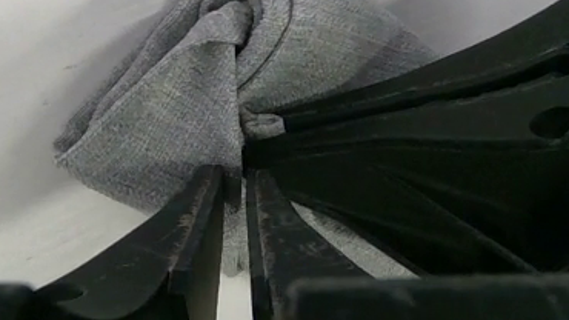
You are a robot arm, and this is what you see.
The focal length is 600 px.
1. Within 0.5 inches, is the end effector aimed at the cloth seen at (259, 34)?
no
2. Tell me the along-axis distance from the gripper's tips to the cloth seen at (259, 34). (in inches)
1.0
